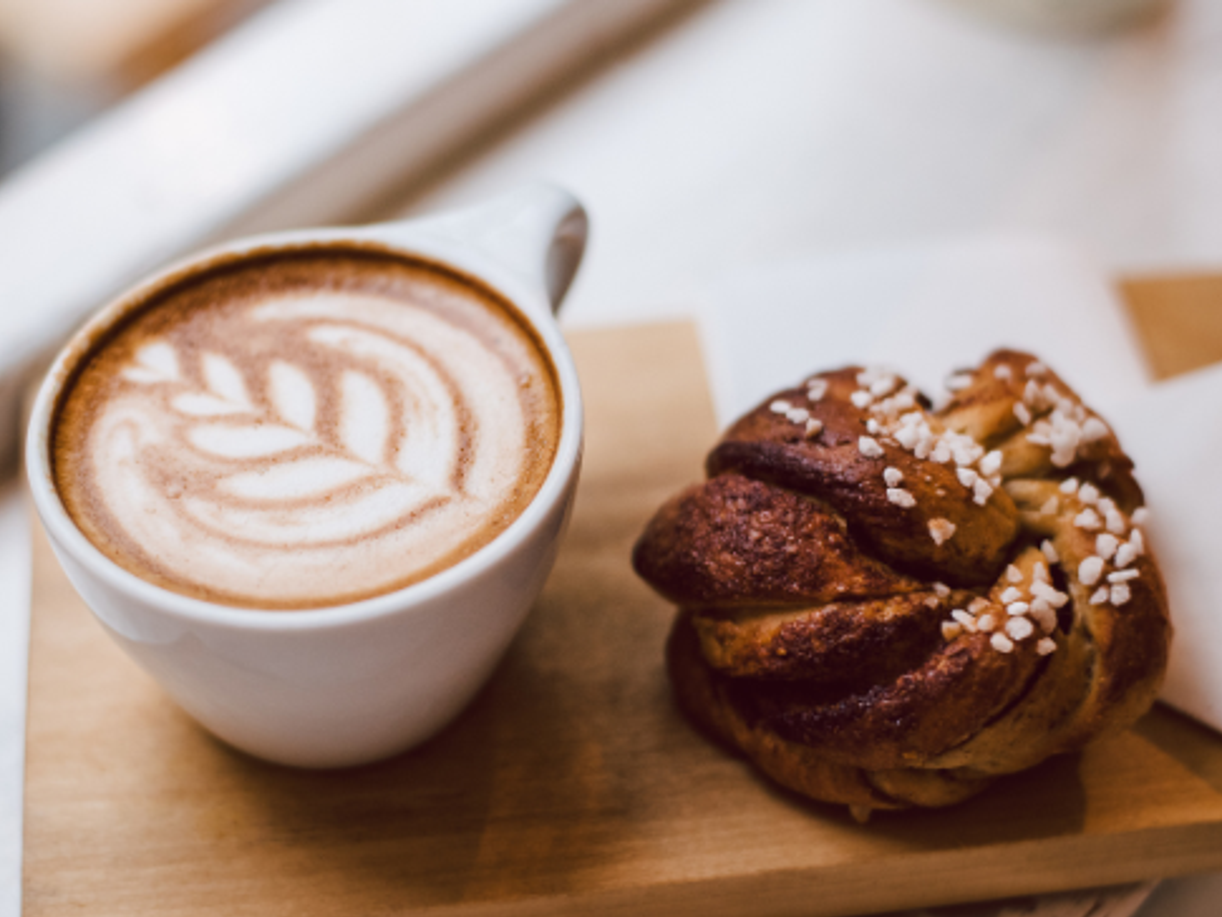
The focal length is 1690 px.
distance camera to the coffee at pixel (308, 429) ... 30 cm.
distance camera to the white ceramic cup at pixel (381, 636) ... 27 cm.
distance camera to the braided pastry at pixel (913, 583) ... 29 cm.
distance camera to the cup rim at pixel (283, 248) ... 32 cm.
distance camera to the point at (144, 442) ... 29 cm.
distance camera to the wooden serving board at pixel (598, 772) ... 31 cm.
